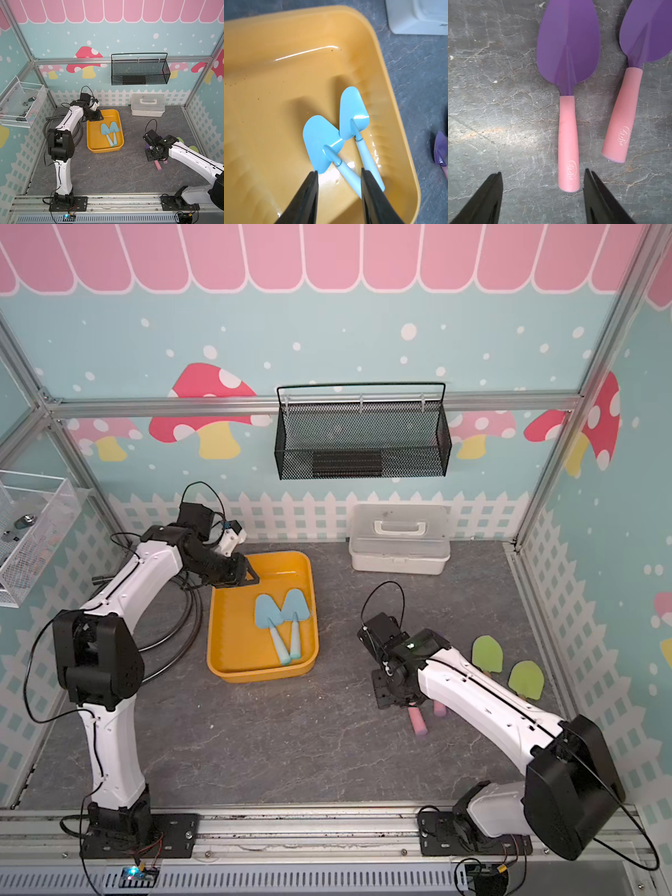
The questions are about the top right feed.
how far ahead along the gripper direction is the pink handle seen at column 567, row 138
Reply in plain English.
The gripper's remaining advance to be level with the pink handle seen at column 567, row 138 is 73 millimeters.
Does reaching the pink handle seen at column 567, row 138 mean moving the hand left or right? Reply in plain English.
To line up with the pink handle seen at column 567, row 138, the gripper must shift right.
